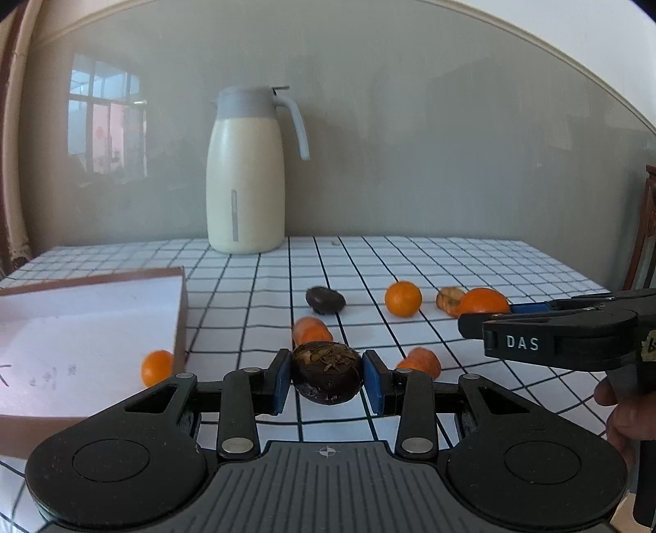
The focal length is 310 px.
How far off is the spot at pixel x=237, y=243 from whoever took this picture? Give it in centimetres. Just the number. 45.6
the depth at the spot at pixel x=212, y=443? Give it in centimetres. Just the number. 16.0
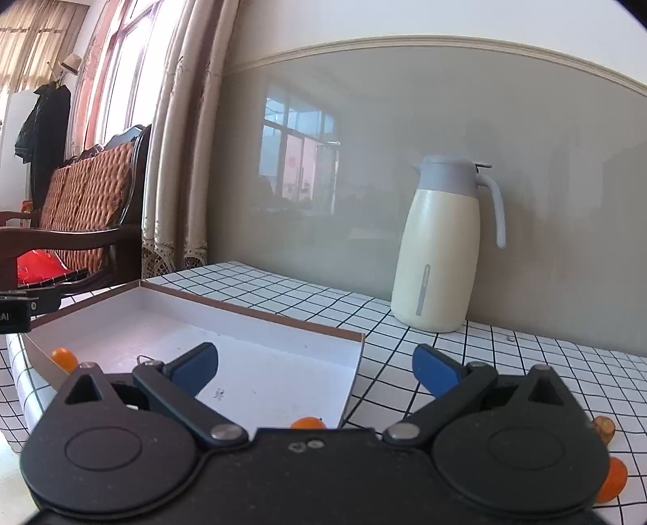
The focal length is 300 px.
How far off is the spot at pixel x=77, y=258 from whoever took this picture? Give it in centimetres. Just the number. 86.2
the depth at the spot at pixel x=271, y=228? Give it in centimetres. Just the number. 70.5
